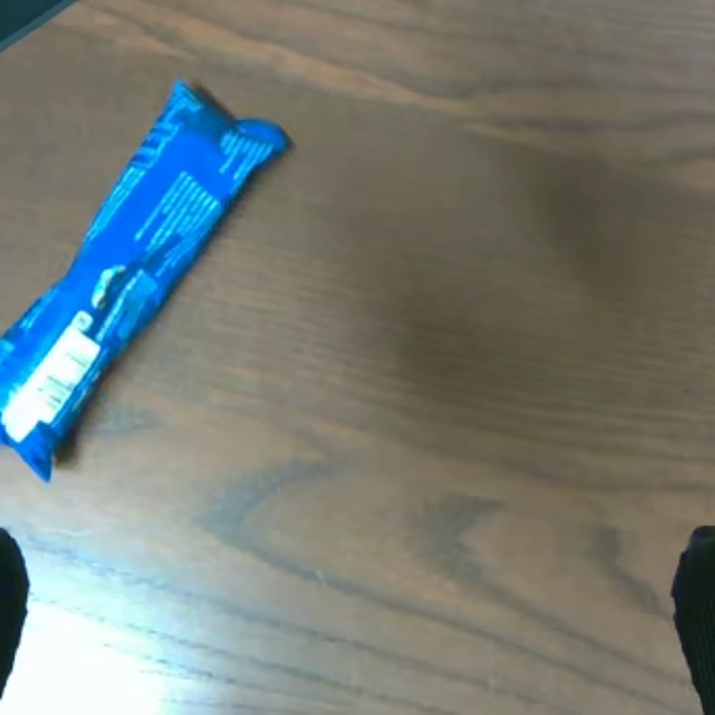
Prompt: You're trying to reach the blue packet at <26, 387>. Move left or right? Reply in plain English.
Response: Pretty sure it's left.

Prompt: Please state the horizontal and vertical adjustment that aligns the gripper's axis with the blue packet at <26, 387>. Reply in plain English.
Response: Go 12.5 cm left and 5.9 cm down.

